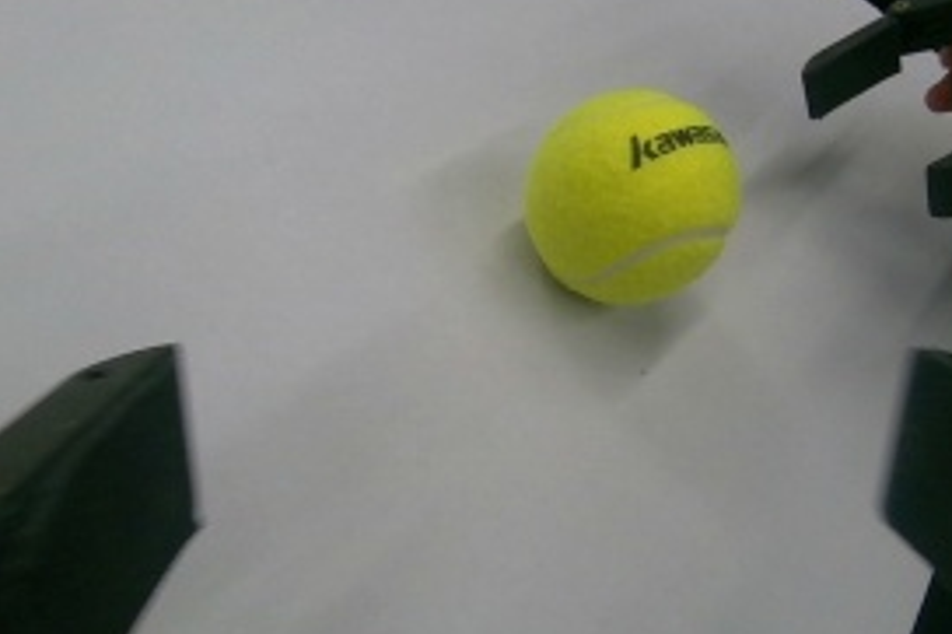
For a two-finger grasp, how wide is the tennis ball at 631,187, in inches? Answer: 2.5 inches
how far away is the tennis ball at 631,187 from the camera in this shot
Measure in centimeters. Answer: 20.9 centimeters
